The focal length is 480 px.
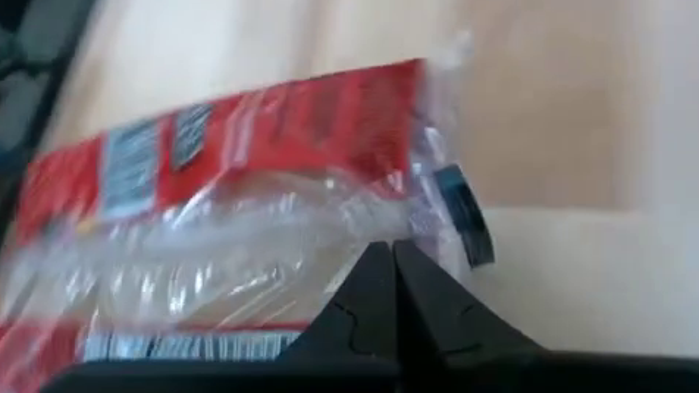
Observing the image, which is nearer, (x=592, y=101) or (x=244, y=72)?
(x=592, y=101)

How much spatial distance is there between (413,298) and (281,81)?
104 millimetres

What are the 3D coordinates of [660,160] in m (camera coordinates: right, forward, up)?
(0.066, 0.103, 0.008)

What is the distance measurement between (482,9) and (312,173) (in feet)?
0.233

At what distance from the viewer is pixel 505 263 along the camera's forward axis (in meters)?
0.110

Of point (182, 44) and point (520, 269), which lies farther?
point (182, 44)

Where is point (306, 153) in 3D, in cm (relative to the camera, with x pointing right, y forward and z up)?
(-1.0, 11.2, 1.0)

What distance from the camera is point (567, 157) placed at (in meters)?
0.112

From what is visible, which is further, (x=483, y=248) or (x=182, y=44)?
(x=182, y=44)

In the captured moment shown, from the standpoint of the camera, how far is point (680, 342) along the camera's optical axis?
0.301 ft

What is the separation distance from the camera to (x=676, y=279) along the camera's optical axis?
3.76 inches

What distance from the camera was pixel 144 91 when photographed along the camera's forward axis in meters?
0.192

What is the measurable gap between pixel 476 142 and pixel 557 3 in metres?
0.044

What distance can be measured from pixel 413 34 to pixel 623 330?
95mm

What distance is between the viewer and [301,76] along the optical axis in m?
0.157

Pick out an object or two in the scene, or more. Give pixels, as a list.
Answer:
- bags [232, 211]

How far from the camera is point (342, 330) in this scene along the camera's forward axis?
6.6cm

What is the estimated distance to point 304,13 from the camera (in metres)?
0.167
